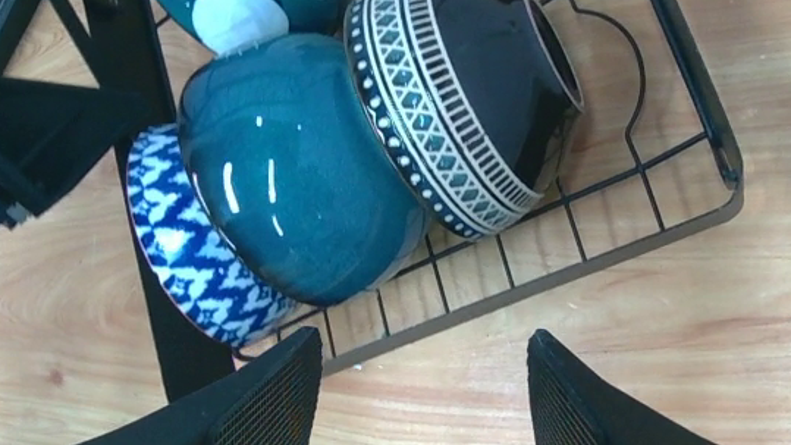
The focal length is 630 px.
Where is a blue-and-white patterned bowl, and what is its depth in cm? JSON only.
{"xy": [235, 307], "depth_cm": 26.8}
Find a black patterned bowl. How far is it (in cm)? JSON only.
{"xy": [460, 60], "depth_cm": 22.4}
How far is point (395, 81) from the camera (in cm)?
22.3
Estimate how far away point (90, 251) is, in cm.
46.7
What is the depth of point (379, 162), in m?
0.231
